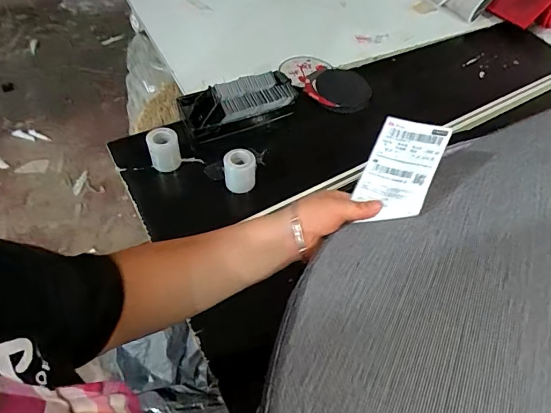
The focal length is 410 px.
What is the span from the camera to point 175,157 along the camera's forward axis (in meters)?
0.76

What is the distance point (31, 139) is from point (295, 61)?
132.6 cm

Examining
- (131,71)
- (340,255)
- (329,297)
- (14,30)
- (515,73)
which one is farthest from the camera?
(14,30)

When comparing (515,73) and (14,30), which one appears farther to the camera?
(14,30)

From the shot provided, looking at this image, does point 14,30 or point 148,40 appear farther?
point 14,30

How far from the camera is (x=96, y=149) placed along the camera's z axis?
1846 millimetres

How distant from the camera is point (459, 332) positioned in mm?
302

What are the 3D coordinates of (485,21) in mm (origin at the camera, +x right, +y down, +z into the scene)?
(631, -556, 1192)

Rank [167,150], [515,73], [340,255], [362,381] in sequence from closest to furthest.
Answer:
[362,381] → [340,255] → [167,150] → [515,73]

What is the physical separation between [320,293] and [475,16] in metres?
1.17

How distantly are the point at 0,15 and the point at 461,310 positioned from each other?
2706 mm

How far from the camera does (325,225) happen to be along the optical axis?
16.90 inches

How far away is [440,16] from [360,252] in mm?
1076

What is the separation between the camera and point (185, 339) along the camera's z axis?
3.904 ft

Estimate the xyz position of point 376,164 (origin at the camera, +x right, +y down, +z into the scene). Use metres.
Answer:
(0.113, -0.047, 0.452)

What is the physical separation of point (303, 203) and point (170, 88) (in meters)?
0.91

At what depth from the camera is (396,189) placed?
434mm

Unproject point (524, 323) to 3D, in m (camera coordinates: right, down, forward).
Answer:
(0.188, 0.088, 0.299)

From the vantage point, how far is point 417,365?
28.6cm

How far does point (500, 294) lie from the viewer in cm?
32.0

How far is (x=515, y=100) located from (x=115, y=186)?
4.718 ft

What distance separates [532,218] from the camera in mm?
381

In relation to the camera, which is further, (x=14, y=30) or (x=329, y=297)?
(x=14, y=30)
